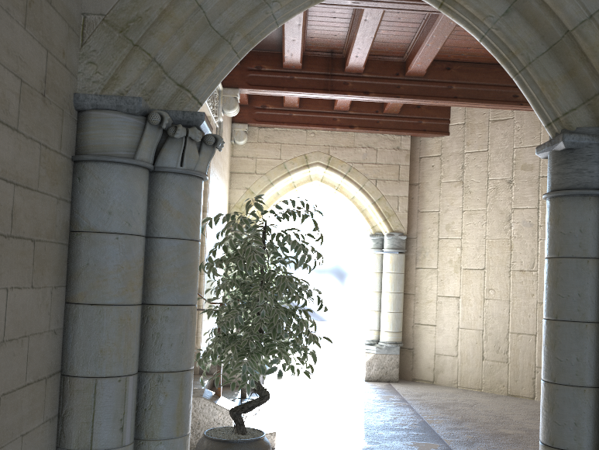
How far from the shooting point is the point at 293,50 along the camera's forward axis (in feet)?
19.9

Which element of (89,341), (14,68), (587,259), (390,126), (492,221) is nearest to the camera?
(14,68)

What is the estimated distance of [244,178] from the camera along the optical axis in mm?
8145

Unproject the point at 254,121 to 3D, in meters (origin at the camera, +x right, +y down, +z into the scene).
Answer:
(-0.52, -1.20, 8.06)

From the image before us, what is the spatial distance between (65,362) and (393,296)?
20.0ft

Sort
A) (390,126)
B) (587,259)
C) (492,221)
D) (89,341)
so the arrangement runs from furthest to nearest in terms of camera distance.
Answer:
(390,126), (492,221), (587,259), (89,341)

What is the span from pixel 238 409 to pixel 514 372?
4457 millimetres

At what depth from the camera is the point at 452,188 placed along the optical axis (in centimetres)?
800

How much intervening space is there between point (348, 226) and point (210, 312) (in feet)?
21.2

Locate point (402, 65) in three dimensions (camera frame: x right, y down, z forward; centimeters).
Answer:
(99, -153, 662)

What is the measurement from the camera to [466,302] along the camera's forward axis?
25.4ft

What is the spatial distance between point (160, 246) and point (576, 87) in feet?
5.28

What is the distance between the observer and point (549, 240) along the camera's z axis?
256cm

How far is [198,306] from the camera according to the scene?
6.00 meters

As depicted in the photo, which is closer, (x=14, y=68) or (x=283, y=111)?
(x=14, y=68)

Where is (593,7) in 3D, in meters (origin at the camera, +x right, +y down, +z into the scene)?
(1.02, -0.76, 2.37)

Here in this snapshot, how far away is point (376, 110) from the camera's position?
8.10 m

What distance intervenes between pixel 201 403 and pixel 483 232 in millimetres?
4384

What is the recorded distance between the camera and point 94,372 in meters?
2.21

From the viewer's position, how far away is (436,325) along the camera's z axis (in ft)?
26.2

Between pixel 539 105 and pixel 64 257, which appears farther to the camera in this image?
pixel 539 105

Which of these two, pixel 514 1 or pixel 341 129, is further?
pixel 341 129

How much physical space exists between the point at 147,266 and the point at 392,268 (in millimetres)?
5906
